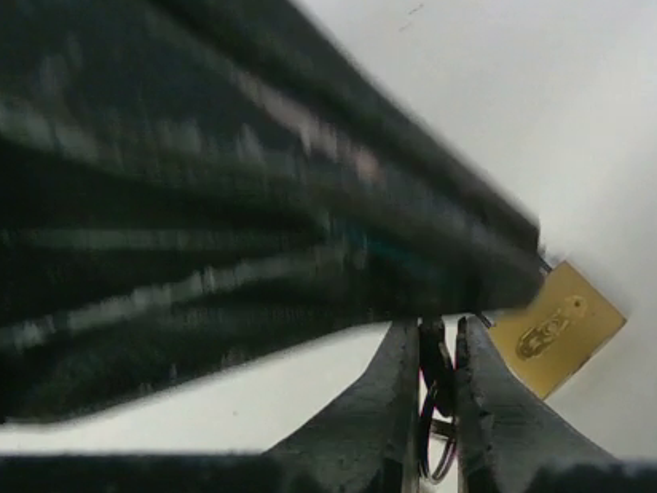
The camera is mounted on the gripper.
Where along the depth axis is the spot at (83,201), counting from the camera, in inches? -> 3.2 in.
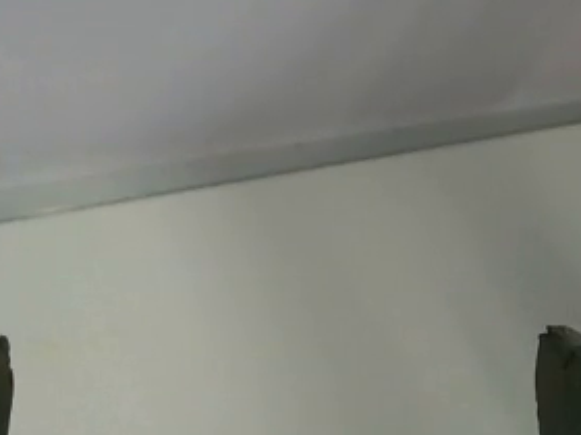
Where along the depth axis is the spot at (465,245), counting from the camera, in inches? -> 26.6 in.
